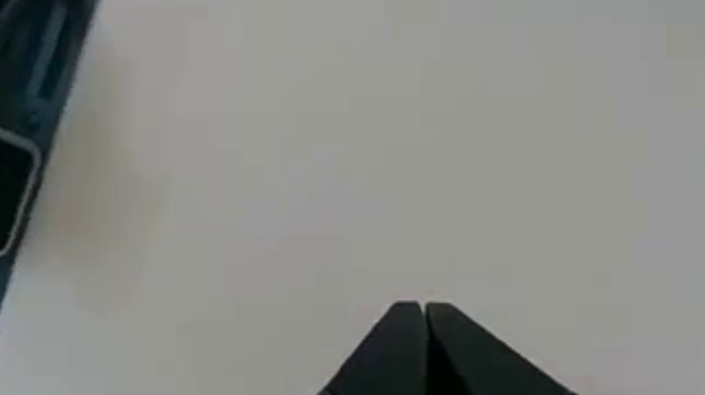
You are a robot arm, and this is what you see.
Query: Estimate the true distance between the spot at <229, 268> and the spot at <497, 277>.
Result: Approx. 8.0 cm
Query: Checking: how far is the spot at <135, 218> from the spot at <372, 12>?
Result: Approx. 10.1 cm
Query: Give the depth of the spot at <666, 38> relative to the camera.
Result: Approx. 20.8 cm
Query: What's the camera depth reading for the spot at <157, 352>?
Result: Approx. 21.5 cm
Query: Compute the norm of the vector from the spot at <666, 38> to the spot at <157, 352>.
Result: Approx. 17.7 cm
Query: I'd like the distance from the camera to the spot at <135, 218>.
Result: Approx. 23.1 cm
Query: Depth to the spot at <229, 268>, please.
Result: Approx. 21.6 cm
Query: depth of the spot at <62, 255>
Result: Approx. 23.6 cm
